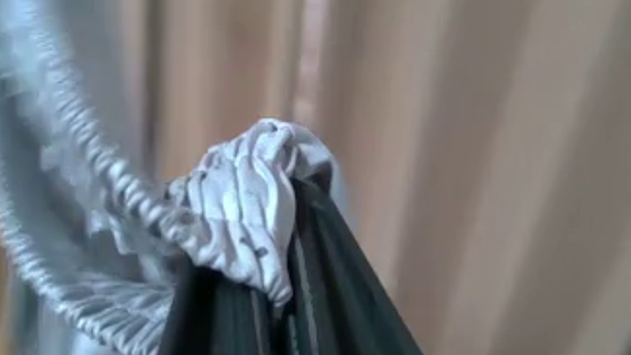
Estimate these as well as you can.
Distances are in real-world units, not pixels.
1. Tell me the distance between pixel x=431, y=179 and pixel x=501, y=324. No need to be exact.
24 centimetres
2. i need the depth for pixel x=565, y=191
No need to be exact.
84 centimetres
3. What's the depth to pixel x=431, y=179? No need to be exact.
96 centimetres
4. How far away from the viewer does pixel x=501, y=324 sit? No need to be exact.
95 centimetres
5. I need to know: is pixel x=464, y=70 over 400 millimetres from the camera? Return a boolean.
true
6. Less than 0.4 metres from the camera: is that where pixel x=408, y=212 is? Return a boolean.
false
